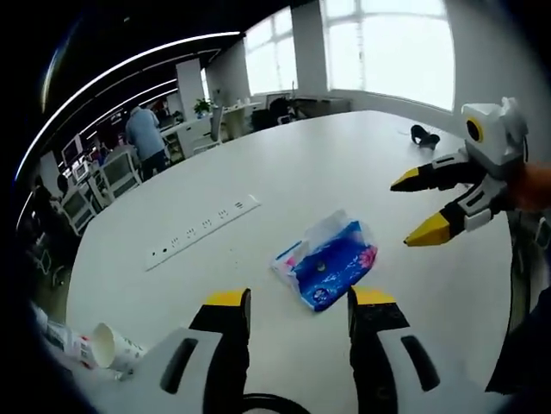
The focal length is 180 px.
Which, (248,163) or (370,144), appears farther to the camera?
(370,144)

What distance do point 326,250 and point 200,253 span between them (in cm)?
22.6

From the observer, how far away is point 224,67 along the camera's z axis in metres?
3.718

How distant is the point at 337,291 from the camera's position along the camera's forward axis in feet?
0.718

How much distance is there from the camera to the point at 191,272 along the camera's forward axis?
0.872 ft

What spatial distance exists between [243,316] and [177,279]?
0.256 m

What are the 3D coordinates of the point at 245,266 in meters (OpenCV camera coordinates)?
(-0.075, 0.085, 0.274)

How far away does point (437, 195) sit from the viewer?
1.209ft

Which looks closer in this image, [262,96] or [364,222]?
[364,222]

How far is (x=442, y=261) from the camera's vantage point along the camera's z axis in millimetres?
228

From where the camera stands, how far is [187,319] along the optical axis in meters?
0.200

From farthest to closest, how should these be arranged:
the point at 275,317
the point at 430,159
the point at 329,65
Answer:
the point at 329,65 > the point at 430,159 > the point at 275,317

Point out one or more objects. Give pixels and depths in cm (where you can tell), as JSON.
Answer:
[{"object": "cup", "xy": [114, 347]}, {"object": "tissue pack", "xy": [327, 261], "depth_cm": 24.9}, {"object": "white table", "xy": [283, 172], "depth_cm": 50.0}]

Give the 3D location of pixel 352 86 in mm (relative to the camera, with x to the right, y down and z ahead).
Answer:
(791, -1677, 1917)

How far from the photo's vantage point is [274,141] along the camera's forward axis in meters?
0.750

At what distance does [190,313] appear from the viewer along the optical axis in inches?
8.18

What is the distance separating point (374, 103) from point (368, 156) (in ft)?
6.074

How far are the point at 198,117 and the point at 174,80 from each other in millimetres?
3302
